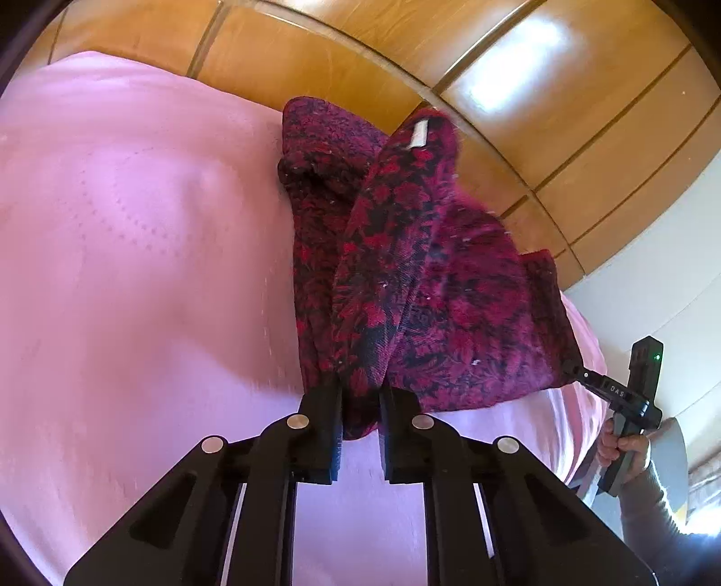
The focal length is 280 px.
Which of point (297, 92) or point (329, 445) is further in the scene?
point (297, 92)

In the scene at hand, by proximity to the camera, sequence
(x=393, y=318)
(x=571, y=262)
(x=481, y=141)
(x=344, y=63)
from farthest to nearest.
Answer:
(x=571, y=262) > (x=481, y=141) > (x=344, y=63) > (x=393, y=318)

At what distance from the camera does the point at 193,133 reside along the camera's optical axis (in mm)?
206

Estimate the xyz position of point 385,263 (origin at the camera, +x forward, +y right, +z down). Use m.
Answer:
(0.109, 0.011, -0.015)

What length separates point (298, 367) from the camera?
158 millimetres

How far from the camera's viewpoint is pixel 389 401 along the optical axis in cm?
9.3

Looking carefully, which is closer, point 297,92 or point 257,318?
point 257,318

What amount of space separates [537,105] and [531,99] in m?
0.026

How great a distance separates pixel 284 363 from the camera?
0.155 metres

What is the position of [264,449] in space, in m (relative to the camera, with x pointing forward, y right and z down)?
(0.065, -0.026, 0.040)

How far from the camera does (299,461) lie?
6.6 cm

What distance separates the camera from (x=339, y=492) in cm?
12.5

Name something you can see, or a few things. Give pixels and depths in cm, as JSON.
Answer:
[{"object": "pink quilted bedspread", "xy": [149, 280], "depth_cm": 12.6}]

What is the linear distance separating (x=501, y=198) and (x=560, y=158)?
0.208 metres

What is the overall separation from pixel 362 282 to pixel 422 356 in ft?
0.228

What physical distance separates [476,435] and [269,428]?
204 mm

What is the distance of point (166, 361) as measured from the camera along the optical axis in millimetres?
113

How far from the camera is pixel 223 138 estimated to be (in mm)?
229
